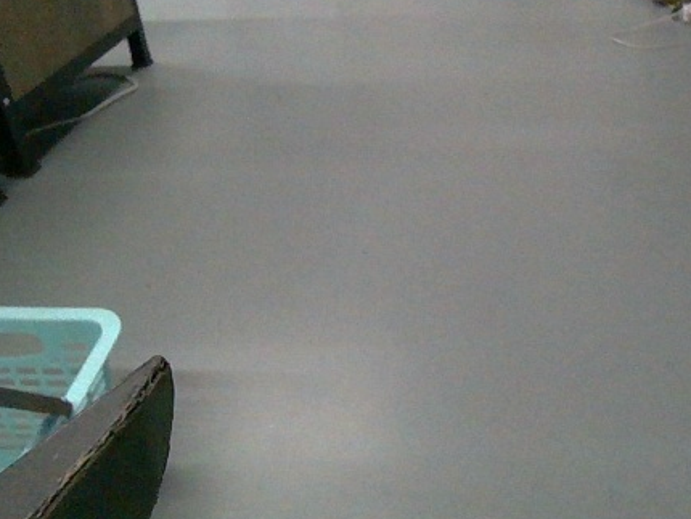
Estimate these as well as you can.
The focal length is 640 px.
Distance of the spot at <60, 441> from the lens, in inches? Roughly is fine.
3 inches.

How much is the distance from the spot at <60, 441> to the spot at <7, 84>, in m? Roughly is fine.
1.40 meters.

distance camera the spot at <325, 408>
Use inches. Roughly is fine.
32 inches.

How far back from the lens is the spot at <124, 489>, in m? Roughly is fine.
0.08 meters.

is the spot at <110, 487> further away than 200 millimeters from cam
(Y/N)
N.

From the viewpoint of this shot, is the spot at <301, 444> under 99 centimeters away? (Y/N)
Y.

